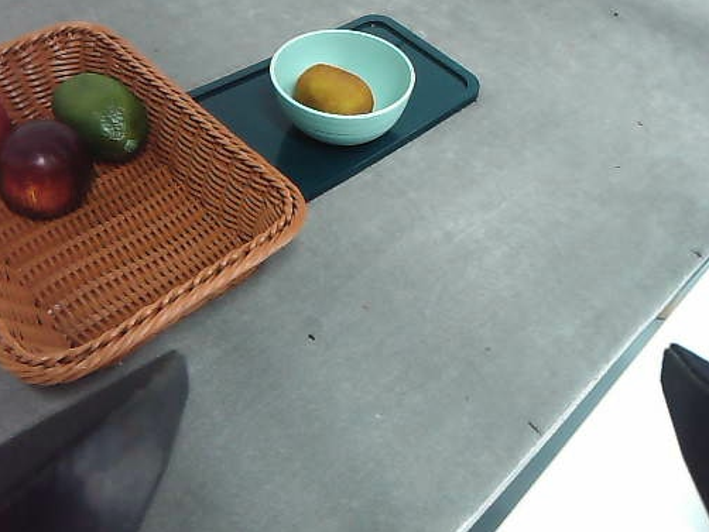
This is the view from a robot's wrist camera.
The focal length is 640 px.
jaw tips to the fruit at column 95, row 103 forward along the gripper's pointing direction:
36.2 cm
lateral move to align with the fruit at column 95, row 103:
24.3 cm to the left
